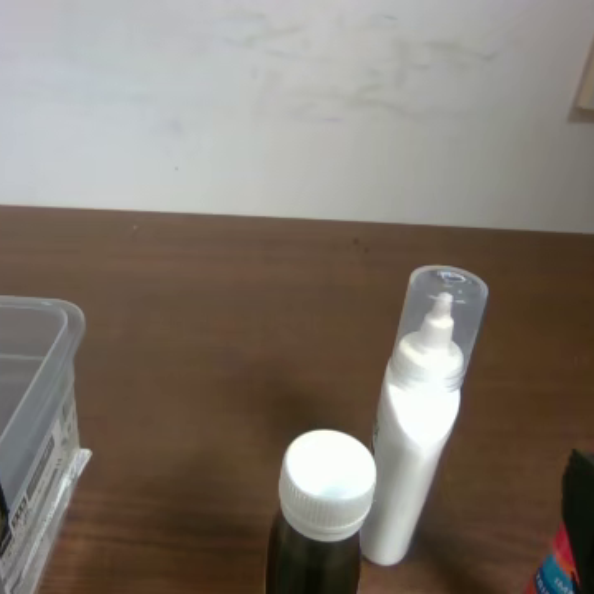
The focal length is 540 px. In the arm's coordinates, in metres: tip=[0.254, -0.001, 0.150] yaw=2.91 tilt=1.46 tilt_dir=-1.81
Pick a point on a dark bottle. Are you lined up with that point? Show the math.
Dark bottle: at (329, 467)
Where the gripper would land if lowered vertically: below the picture
Offset right in the picture ≈ 0.024 m
Offset up in the picture ≈ 0.052 m
Picture right, in the arm's axes = (cos(yaw), sin(yaw)) = (cos(2.91), sin(2.91)) = (-0.973, 0.230)
Picture up, in the arm's axes = (-sin(yaw), cos(yaw)) = (-0.230, -0.973)
Move = offset right × picture right + offset up × picture up = 0.024 × (-0.973, 0.230) + 0.052 × (-0.230, -0.973) = (-0.035, -0.045) m
Target = tip + move = (0.254, -0.001) + (-0.035, -0.045) = (0.219, -0.046) m
Distance to move = √((-0.035)² + (-0.045)²) = 0.057 m
Lined up (within 0.02 m)? 0.057 ≥ 0.02, so no
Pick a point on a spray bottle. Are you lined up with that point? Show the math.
Spray bottle: at (447, 294)
Where the gripper would land if lowered vertically: below the picture
Offset right in the picture ≈ 0.073 m
Offset up in the picture ≈ 0.115 m
Picture right, in the arm's axes = (cos(yaw), sin(yaw)) = (cos(2.91), sin(2.91)) = (-0.973, 0.230)
Picture up, in the arm's axes = (-sin(yaw), cos(yaw)) = (-0.230, -0.973)
Move = offset right × picture right + offset up × picture up = 0.073 × (-0.973, 0.230) + 0.115 × (-0.230, -0.973) = (-0.097, -0.095) m
Target = tip + move = (0.254, -0.001) + (-0.097, -0.095) = (0.157, -0.096) m
Distance to move = √((-0.097)² + (-0.095)²) = 0.136 m
Lined up (within 0.02 m)? 0.136 ≥ 0.02, so no
